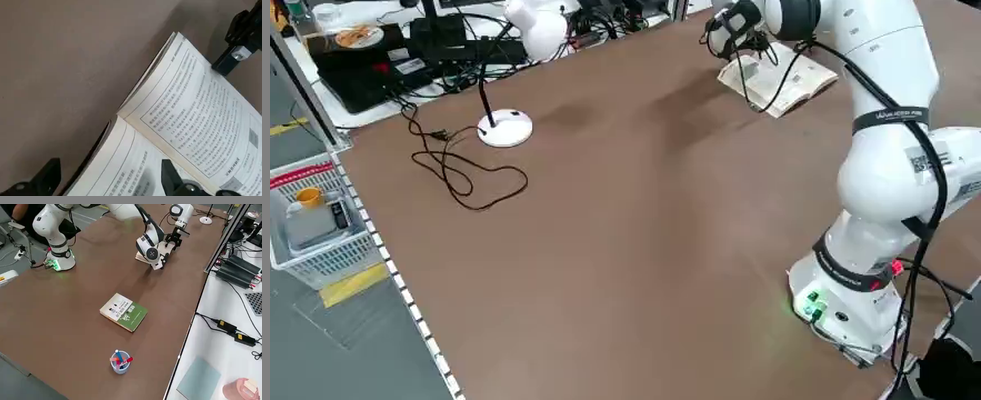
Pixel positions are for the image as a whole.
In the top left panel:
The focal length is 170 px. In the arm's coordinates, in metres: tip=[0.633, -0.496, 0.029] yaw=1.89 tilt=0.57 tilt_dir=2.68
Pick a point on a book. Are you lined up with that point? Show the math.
Book: at (191, 116)
Spot straight below the gripper: (112, 161)
Gap right in the picture ~ 0.096 m
Gap up in the picture ~ 0.048 m
Picture right, in the arm's axes = (cos(yaw), sin(yaw)) = (cos(1.89), sin(1.89)) = (-0.314, 0.949)
Picture up, in the arm's axes = (-sin(yaw), cos(yaw)) = (-0.949, -0.314)
Move = gap right * picture right + gap up * picture up = 0.096 * (-0.314, 0.949) + 0.048 * (-0.949, -0.314) = (-0.076, 0.076) m
Goal = tip + move = (0.633, -0.496) + (-0.076, 0.076) = (0.557, -0.420) m
Distance to move = sqrt((-0.076)**2 + 0.076**2) = 0.107 m
Lined up (within 0.02 m)? 0.107 >= 0.02, so no
